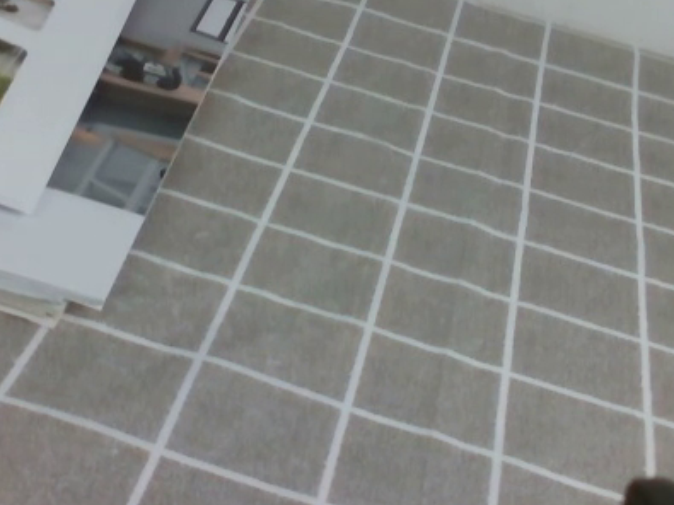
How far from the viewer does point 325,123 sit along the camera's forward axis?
0.451 m

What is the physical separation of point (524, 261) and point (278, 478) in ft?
0.508

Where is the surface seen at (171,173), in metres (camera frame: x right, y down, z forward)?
(-0.064, -0.031, 0.397)

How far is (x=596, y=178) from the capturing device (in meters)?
0.470

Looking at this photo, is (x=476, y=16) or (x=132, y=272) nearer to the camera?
(x=132, y=272)

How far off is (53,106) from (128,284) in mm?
74

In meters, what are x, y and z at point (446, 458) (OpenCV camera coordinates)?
(0.034, 0.064, 0.323)

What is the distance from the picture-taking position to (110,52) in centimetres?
40.8

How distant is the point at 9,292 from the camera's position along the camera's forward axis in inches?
12.54

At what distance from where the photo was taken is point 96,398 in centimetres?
30.6

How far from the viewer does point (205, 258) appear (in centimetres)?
36.5

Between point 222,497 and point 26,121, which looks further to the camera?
point 26,121

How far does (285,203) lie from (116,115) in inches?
2.85

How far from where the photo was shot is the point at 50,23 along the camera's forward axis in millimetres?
406

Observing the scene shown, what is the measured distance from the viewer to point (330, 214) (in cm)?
40.3

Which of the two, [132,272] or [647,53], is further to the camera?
[647,53]

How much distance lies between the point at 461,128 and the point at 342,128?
0.059 meters

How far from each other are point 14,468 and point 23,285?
6.1cm

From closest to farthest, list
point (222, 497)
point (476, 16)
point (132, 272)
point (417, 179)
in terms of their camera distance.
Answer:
1. point (222, 497)
2. point (132, 272)
3. point (417, 179)
4. point (476, 16)

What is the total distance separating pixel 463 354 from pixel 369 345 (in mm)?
34

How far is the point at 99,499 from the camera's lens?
0.280 metres

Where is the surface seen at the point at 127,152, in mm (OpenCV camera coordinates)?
(-77, -36, 375)

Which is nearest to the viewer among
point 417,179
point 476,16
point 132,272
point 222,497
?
point 222,497
